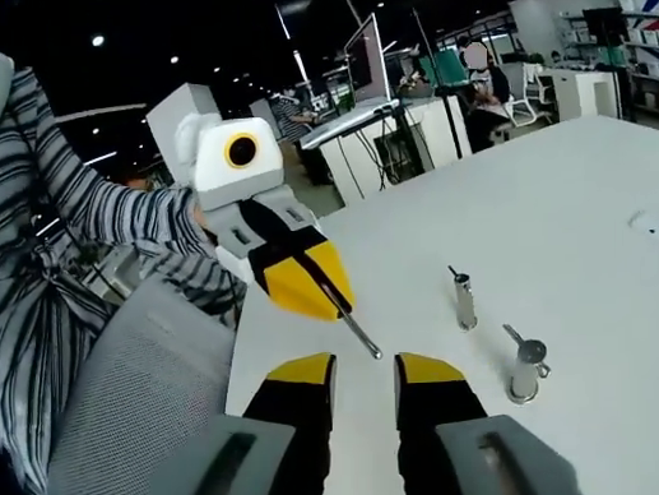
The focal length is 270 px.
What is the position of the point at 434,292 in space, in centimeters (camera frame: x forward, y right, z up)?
(28.8, 11.8, -5.2)

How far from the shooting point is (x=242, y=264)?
0.552 ft

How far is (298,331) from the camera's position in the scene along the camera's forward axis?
0.33m

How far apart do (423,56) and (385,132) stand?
0.68 meters

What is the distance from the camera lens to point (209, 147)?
0.17m

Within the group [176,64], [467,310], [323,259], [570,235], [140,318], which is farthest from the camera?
[176,64]

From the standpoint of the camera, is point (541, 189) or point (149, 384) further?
point (541, 189)

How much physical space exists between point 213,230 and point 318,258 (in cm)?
8.3

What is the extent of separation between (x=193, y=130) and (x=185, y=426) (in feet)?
0.99

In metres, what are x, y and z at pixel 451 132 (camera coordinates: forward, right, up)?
(1.649, 0.858, 0.817)

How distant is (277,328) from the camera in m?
0.35

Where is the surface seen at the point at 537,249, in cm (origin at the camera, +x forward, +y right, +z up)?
(25.7, 25.0, -0.5)

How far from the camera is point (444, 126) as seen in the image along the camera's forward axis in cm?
180.9

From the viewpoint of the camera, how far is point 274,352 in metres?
0.31

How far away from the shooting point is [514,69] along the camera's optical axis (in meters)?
1.62

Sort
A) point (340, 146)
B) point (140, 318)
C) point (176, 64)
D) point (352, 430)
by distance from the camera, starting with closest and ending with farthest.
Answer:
point (352, 430) → point (140, 318) → point (340, 146) → point (176, 64)

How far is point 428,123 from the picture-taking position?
1.81 m

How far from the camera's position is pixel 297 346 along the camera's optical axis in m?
0.31

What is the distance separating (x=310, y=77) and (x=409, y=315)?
15.806ft

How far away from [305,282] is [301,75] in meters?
4.90

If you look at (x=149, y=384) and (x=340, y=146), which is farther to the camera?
(x=340, y=146)

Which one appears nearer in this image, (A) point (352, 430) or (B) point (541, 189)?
(A) point (352, 430)

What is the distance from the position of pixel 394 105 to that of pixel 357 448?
2.136ft
